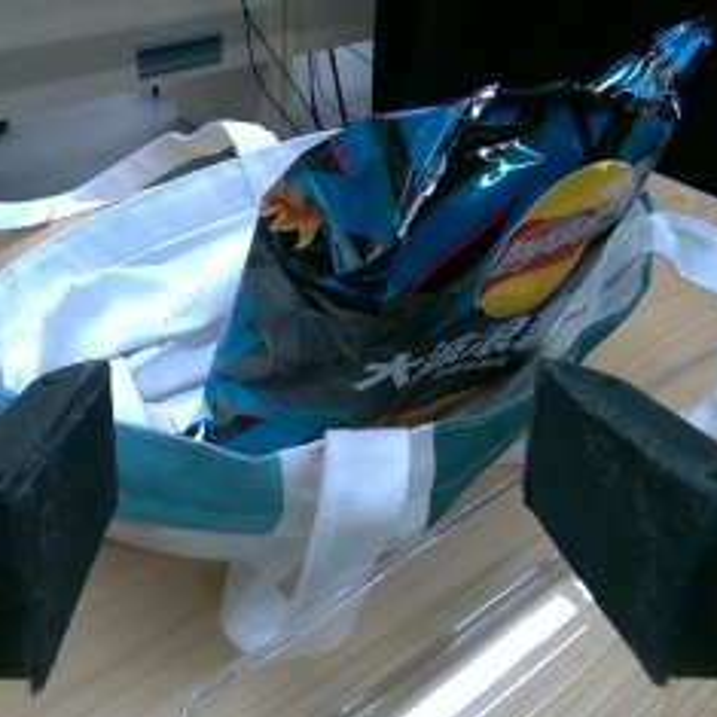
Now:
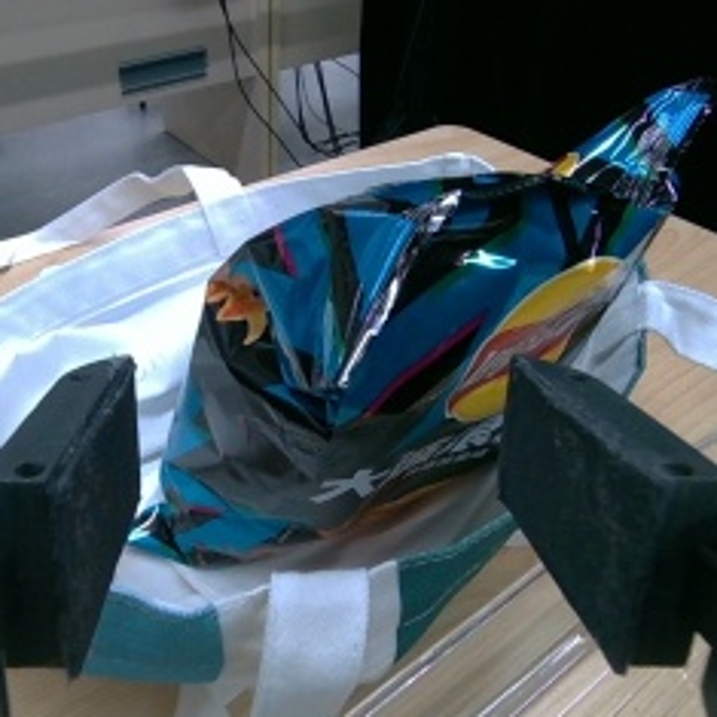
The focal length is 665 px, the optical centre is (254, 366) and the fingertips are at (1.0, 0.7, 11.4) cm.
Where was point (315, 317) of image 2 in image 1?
[370, 204]
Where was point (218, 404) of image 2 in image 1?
[270, 308]
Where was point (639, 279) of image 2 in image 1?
[645, 209]
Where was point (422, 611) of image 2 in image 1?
[452, 478]
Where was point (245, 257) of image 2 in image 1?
[300, 169]
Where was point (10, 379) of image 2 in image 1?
[65, 308]
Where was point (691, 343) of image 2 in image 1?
[692, 266]
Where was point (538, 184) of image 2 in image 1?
[561, 90]
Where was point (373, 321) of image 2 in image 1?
[420, 201]
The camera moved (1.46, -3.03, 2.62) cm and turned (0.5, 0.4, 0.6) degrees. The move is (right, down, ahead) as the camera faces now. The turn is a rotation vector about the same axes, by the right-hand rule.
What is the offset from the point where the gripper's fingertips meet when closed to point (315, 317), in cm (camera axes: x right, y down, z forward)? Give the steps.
In image 1: (370, 204)
Lens distortion: small
Corrected for the turn = (370, 204) rotated by (-0.5, -0.4, -0.6) degrees = (363, 209)
Parallax in y = 209 - 317 = -108 px
Pixels from centre = 209 - 366 = -157 px
Depth = (focal length * move down - pixels from centre * move ahead) / parallax = (665 * (-3.03) - (-157) * 2.62) / (-108) = (-2014.95 - (-411.34)) / (-108) = -1603.61 / (-108) = 14.8 cm
Right of the camera = (x - centre x) * depth / focal length = (315 - 254) * 14.8 / 665 = 1.4 cm
Down from the camera = (y - centre y) * depth / focal length = (317 - 366) * 14.8 / 665 = -1.1 cm
Offset = (right, down, depth) - fingertips = (1.4, -1.1, 14.8) - (1.0, 0.7, 11.4) = (0.4, -1.8, 3.4) cm
Is that point where the fingertips would close? no
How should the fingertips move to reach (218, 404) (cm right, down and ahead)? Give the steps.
In image 1: (270, 308)
Lens distortion: small
Corrected for the turn = (270, 308) rotated by (-0.5, -0.4, -0.6) degrees = (265, 314)
Parallax in y = 314 - 404 = -90 px
Pixels from centre = 314 - 366 = -52 px
Depth = (focal length * move down - pixels from centre * move ahead) / parallax = (665 * (-3.03) - (-52) * 2.62) / (-90) = (-2014.95 - (-136.24)) / (-90) = -1878.71 / (-90) = 20.9 cm
Right of the camera = (x - centre x) * depth / focal length = (218 - 254) * 20.9 / 665 = -1.1 cm
Down from the camera = (y - centre y) * depth / focal length = (404 - 366) * 20.9 / 665 = 1.2 cm
Offset = (right, down, depth) - fingertips = (-1.1, 1.2, 20.9) - (1.0, 0.7, 11.4) = (-2.1, 0.5, 9.5) cm
Is that point where the fingertips would close? no
